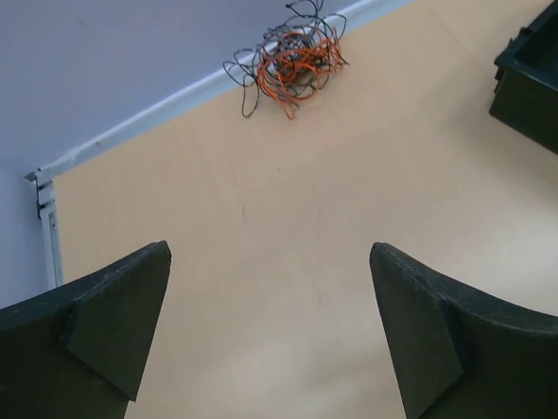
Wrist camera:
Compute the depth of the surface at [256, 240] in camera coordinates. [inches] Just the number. 14.6
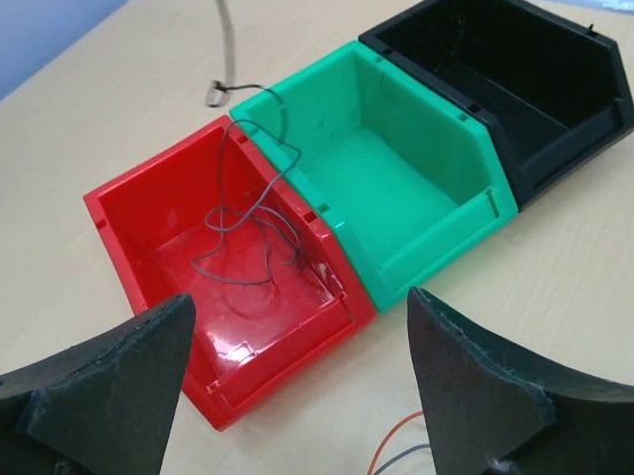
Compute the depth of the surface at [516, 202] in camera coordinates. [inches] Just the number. 11.8
